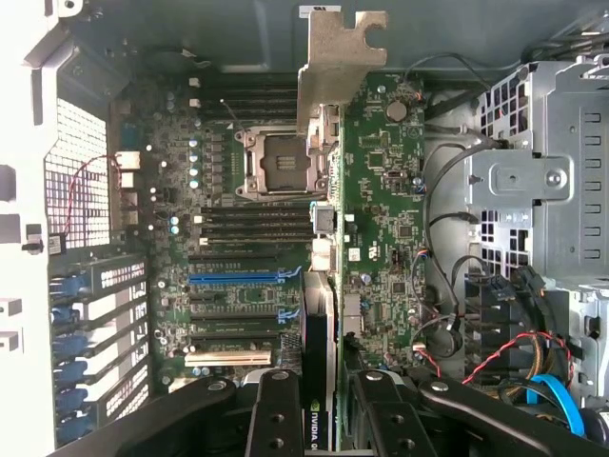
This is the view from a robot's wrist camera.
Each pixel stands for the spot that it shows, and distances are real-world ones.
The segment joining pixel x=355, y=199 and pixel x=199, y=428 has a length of 32 centimeters.
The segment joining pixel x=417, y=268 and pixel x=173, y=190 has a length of 26 centimeters.
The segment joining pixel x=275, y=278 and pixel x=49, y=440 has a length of 21 centimeters.
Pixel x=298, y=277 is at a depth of 38 centimeters.
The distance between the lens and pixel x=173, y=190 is 38 centimeters.
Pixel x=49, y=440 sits 23 centimeters from the camera.
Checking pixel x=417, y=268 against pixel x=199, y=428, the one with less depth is pixel x=199, y=428.
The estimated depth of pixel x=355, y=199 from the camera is 38 centimeters.
